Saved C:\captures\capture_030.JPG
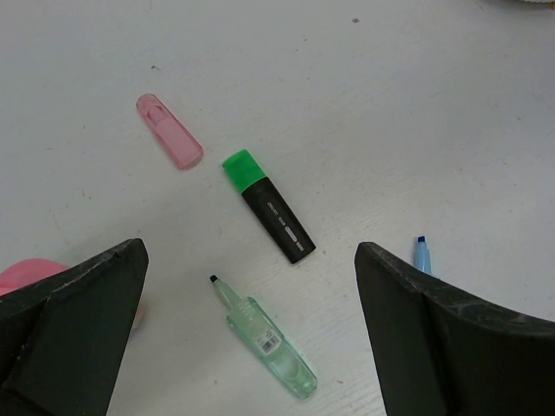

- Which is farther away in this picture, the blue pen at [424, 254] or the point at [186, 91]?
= point at [186, 91]
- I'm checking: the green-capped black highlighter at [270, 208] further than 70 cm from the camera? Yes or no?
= No.
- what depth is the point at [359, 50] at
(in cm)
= 38
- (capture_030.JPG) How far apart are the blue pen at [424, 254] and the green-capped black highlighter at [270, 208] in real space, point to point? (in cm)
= 13
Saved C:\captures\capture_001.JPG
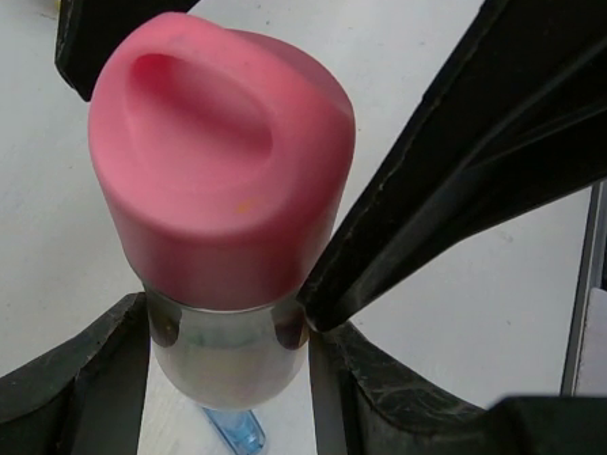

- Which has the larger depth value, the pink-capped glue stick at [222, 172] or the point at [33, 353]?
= point at [33, 353]
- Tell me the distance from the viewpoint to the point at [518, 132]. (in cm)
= 7
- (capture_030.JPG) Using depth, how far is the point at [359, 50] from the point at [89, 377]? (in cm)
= 36
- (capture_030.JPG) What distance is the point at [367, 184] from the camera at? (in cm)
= 34
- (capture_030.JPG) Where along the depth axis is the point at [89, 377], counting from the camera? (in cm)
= 10
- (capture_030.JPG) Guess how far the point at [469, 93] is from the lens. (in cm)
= 36
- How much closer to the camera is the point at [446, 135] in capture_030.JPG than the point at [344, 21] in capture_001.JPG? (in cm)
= 15
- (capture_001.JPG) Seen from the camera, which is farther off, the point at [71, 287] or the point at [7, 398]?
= point at [71, 287]
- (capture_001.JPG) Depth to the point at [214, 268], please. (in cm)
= 8
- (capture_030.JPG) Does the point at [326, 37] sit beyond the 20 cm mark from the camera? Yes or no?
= Yes.
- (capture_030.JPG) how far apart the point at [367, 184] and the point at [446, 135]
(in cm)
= 9
